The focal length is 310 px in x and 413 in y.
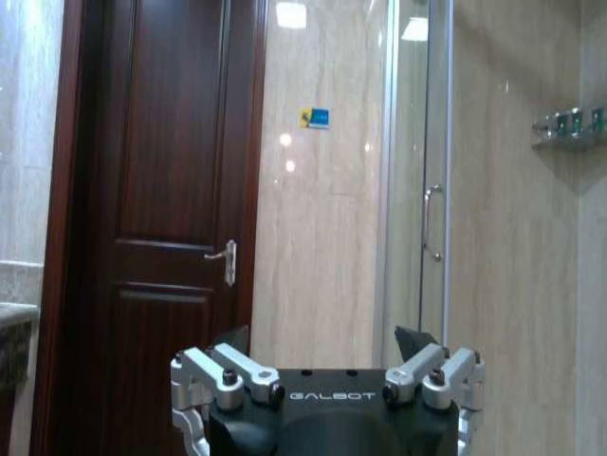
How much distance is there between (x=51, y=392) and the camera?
3.774 ft

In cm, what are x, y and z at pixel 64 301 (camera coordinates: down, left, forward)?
(20.7, 95.2, 118.3)

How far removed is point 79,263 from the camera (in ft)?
4.118

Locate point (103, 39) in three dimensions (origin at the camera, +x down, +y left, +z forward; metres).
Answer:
(-0.631, 0.900, 1.342)

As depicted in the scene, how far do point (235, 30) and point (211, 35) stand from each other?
0.111 m

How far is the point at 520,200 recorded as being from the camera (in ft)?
4.246

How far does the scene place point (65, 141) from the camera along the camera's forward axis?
119.7 centimetres

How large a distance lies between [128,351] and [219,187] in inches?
25.21

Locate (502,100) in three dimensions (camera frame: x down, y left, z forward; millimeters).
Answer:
(-419, -832, 1311)

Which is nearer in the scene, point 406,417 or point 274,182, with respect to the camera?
point 406,417

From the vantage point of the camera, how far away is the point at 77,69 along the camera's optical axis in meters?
1.214

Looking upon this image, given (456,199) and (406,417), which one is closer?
(406,417)

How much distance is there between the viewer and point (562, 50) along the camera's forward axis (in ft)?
4.388

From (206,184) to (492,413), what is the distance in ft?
4.539

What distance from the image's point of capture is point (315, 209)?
4.095 ft

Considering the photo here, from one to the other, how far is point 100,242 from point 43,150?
0.339 m

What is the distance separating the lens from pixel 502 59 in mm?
1320

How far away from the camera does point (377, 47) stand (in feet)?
4.261

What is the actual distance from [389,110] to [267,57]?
1.737 ft

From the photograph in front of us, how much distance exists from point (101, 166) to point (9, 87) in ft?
1.301
